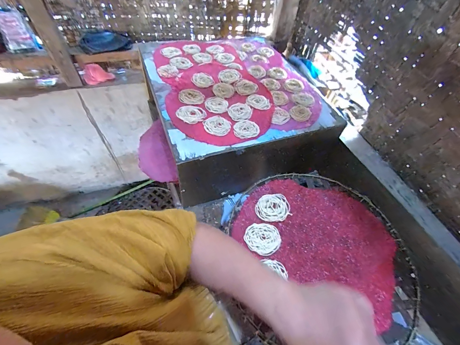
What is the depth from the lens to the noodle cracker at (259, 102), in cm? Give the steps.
Edge pixels: (246, 98), (271, 105)
Physical size across the view ~ 7.8 cm
Apparent size = sqrt((271 - 246)**2 + (105 - 98)**2) = 26 px
Focal length ~ 220 px
Depth = focal length * physical size / apparent size = 220 * 7.8 / 26 = 66.0 cm
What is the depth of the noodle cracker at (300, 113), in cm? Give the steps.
Edge pixels: (288, 112), (311, 112)
Physical size across the view ~ 6.9 cm
Apparent size = 311 - 288 = 23 px
Depth = focal length * physical size / apparent size = 220 * 6.9 / 23 = 66.0 cm
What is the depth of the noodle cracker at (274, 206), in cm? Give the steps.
Edge pixels: (254, 207), (290, 207)
Physical size across the view ~ 8.1 cm
Apparent size = 290 - 254 = 36 px
Depth = focal length * physical size / apparent size = 220 * 8.1 / 36 = 49.5 cm
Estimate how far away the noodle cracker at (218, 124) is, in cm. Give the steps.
Edge pixels: (203, 126), (231, 126)
Physical size across the view ~ 7.6 cm
Apparent size = 231 - 203 = 28 px
Depth = focal length * physical size / apparent size = 220 * 7.6 / 28 = 59.7 cm
